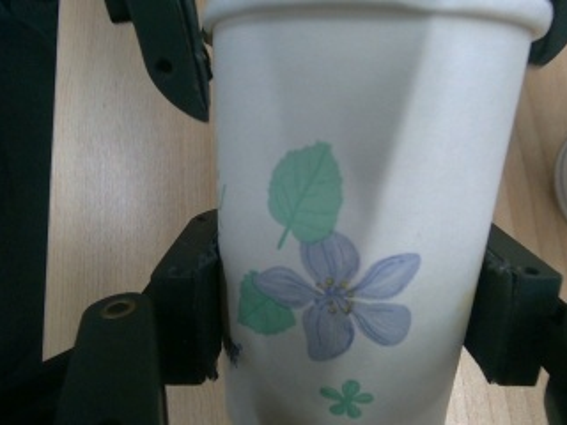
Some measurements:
Input: Say the depth of point x=263, y=165. Measure in inches. Leave out the unit.
Output: 2.4
Input: Next, the distance between point x=408, y=75 and the cup at x=369, y=133. Measure in inches. Leave out the unit.
Output: 0.4
Input: What's the as-the-crow-flies distance from point x=62, y=131 to point x=4, y=73 (inches)? Leave out the unit.
Output: 4.1
Input: Okay, the cup at x=369, y=133 versus point x=22, y=41: which one's closer to the camera?
Output: cup at x=369, y=133
Input: What depth does the camera see point x=305, y=231 at (inches)? Leave out the unit.
Output: 2.4
Input: What depth would a depth sensor at the camera report for point x=4, y=73 (inches)? Leave out the unit.
Output: 9.6
Input: Compare the depth of point x=408, y=75 and point x=62, y=131; which is closer to the camera?
Output: point x=408, y=75
Input: Find out if point x=481, y=303 is farther than 5 inches from the camera
Output: No
